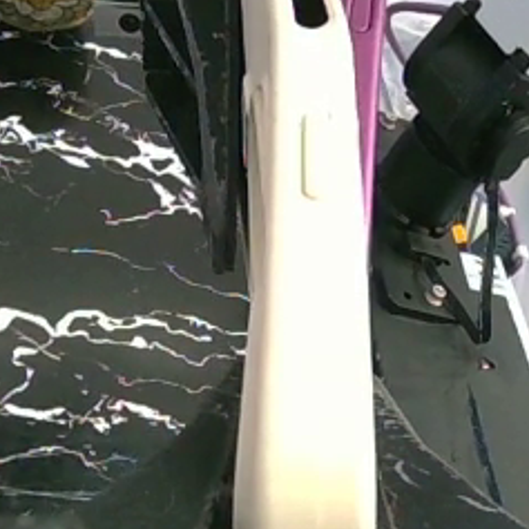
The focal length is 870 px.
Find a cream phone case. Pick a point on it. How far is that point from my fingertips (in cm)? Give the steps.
Where the fingertips would meet: pixel (311, 395), depth ≈ 14.9 cm
Cream phone case: pixel (306, 487), depth ≈ 8.0 cm
Ahead = object depth - fingertip depth = 8.0 - 14.9 = -6.9 cm
Right of the fingertips ≈ 0.0 cm
Down from the fingertips ≈ 0.0 cm
Distance = √(ahead² + right² + down²) = √((-6.9)² + 0.0² + 0.0²) = 6.9 cm
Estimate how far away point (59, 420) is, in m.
0.390
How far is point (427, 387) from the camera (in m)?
0.511
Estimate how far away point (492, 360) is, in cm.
55.4
